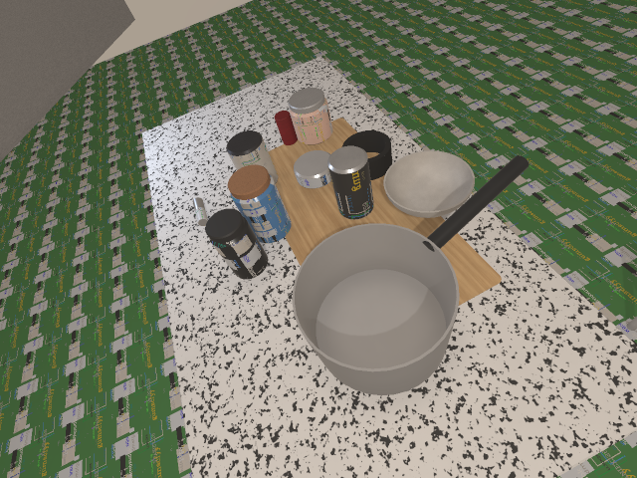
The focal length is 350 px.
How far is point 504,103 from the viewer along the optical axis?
7.148 ft

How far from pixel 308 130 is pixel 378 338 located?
0.47 meters

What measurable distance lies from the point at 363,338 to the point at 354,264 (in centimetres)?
11.3

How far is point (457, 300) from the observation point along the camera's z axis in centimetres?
39.5

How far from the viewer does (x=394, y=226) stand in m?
0.47

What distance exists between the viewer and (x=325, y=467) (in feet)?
1.39

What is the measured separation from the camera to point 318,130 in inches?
30.31

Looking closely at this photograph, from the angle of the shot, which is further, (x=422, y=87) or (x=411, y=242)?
(x=422, y=87)

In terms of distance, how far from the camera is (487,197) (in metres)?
0.45

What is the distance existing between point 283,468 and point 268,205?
1.218 ft

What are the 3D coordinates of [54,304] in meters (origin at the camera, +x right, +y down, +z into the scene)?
(-1.485, 0.366, 1.971)

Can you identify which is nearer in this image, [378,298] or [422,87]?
[378,298]

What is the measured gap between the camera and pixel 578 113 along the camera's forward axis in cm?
199.3

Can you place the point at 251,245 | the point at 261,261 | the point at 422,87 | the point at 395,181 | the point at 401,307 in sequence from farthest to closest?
the point at 422,87 → the point at 395,181 → the point at 261,261 → the point at 251,245 → the point at 401,307

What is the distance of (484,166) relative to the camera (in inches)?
74.93

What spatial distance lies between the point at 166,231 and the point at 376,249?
0.46m

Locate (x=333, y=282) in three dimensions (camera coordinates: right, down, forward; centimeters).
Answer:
(2.4, 6.9, 55.7)
